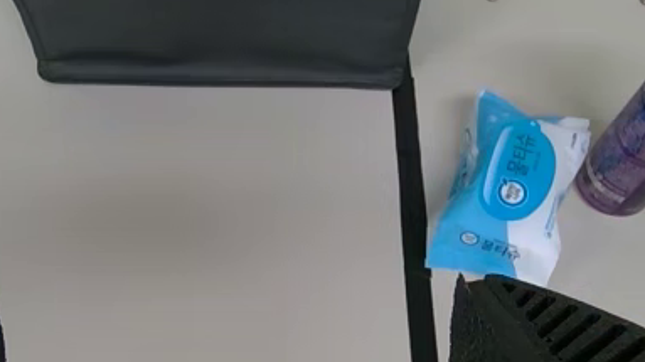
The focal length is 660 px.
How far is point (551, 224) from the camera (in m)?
0.431
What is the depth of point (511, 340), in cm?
9.3
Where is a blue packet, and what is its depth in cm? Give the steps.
Pixel: (519, 162)
Opposite edges: (455, 178), (557, 207)
Span in pixels = sqrt((557 - 455)^2 + (207 - 178)^2) = 106 px
True span ≈ 7.2 cm
Depth = focal length * true span / span in pixels = 660 * 7.2 / 106 = 44.8 cm
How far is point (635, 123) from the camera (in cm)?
42.4
